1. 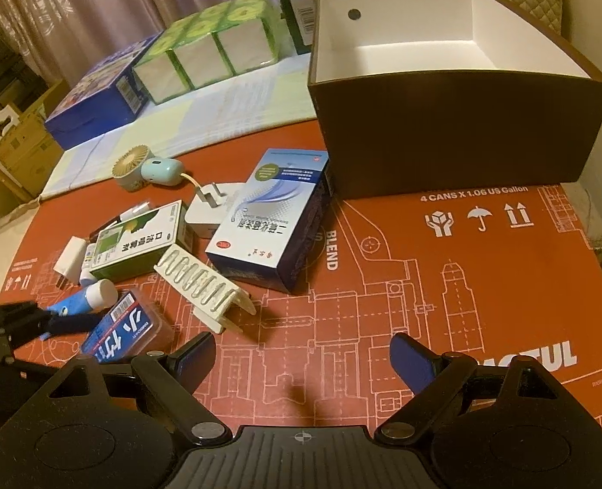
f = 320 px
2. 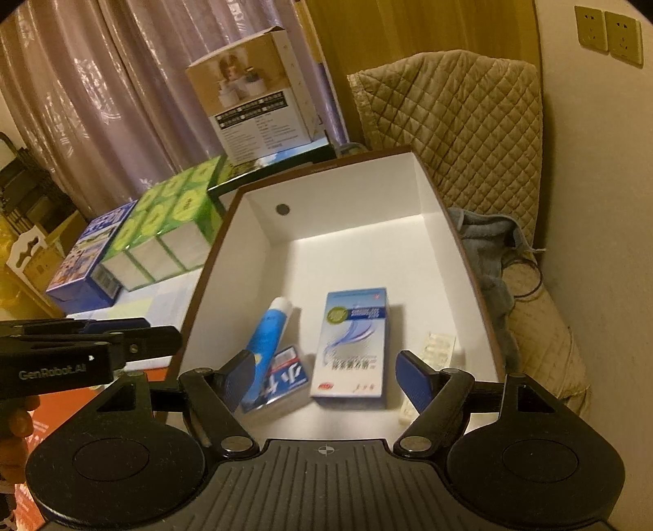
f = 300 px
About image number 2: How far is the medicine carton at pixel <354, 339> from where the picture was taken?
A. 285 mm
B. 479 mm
A.
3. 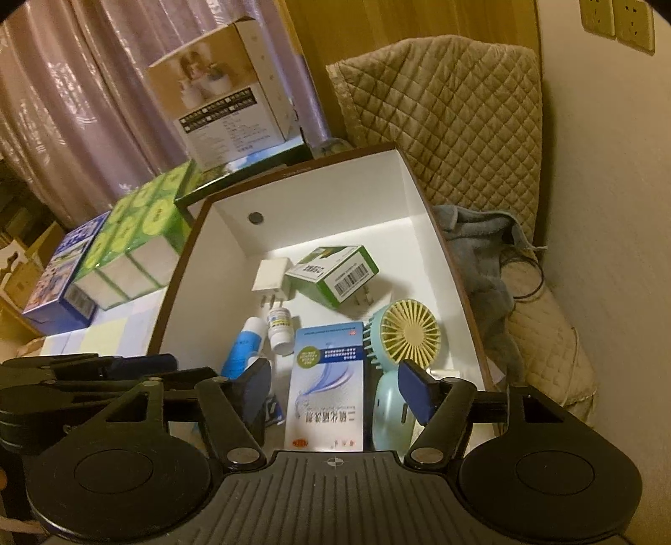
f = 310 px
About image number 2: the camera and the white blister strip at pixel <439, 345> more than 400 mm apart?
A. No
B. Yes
A.
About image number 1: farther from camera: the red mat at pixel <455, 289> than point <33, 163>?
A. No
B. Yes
A.
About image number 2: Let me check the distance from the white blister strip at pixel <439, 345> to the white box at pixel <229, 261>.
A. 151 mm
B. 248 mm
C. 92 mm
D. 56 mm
B.
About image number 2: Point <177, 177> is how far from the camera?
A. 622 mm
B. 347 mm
A.
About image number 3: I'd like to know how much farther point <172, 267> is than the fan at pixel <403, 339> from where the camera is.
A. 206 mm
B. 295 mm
A.
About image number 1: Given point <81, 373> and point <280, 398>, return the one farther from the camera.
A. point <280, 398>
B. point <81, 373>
A.
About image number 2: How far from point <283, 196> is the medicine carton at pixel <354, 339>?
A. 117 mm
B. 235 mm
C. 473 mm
B.
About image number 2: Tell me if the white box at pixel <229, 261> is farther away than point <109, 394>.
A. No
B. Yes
B.
